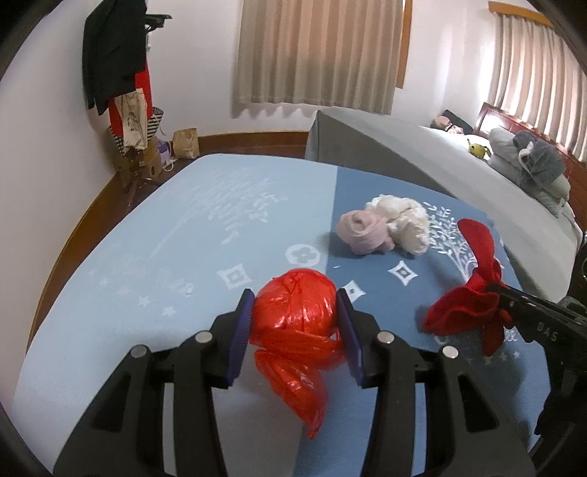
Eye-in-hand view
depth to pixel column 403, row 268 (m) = 0.216
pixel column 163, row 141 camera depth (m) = 1.661
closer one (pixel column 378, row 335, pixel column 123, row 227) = pixel column 378, row 335
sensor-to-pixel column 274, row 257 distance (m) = 0.216
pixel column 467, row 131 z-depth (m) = 1.879
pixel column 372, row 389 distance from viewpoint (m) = 0.125
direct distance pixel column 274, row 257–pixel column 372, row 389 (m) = 0.146
